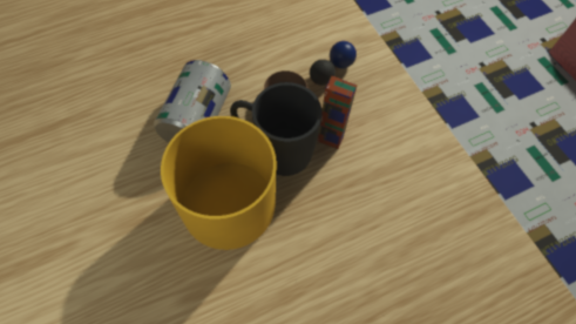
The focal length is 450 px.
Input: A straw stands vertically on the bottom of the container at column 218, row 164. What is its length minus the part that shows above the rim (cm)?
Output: roughly 11.3 centimetres
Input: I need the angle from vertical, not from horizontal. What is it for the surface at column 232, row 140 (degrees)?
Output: roughly 1°
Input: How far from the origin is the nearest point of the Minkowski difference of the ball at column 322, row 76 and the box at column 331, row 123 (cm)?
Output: roughly 7.1 centimetres
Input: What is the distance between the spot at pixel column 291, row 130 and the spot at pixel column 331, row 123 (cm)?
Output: roughly 7.7 centimetres
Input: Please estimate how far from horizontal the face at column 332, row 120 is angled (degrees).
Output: roughly 90°
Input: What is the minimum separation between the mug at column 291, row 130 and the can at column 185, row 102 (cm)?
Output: roughly 2.4 centimetres
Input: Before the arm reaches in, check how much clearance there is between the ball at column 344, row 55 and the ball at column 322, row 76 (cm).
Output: roughly 0.6 centimetres
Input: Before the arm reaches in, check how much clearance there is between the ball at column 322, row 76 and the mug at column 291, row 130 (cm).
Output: roughly 7.9 centimetres
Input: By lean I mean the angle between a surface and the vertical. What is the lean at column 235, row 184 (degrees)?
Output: roughly 90°
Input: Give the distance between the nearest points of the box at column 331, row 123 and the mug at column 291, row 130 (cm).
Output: roughly 0.6 centimetres
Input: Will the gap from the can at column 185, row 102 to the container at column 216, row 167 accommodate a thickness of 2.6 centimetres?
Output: no
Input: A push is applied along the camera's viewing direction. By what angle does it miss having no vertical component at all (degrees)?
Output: roughly 63°
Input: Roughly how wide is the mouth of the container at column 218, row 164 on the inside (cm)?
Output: roughly 12.2 centimetres
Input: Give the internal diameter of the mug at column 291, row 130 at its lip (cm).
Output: roughly 7.8 centimetres
